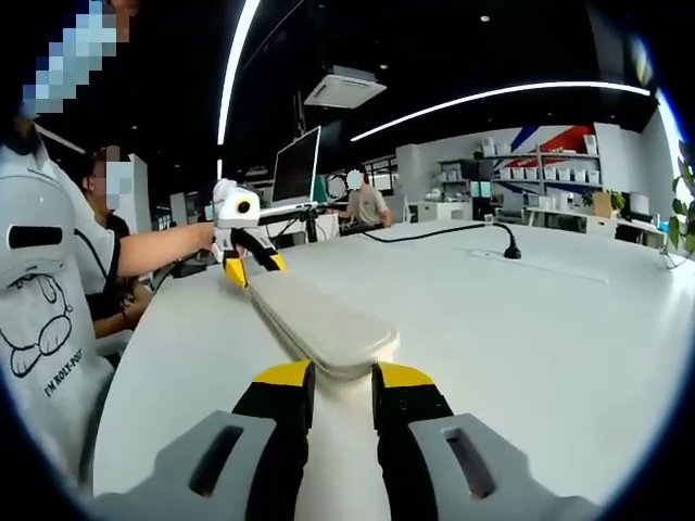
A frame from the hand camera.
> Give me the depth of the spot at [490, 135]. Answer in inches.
142.5
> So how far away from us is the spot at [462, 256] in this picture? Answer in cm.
40.4
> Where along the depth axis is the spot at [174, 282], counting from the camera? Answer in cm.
41.3
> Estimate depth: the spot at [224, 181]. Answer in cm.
34.2
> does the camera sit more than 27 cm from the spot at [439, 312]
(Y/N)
N
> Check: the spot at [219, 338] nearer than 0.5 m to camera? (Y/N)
Y
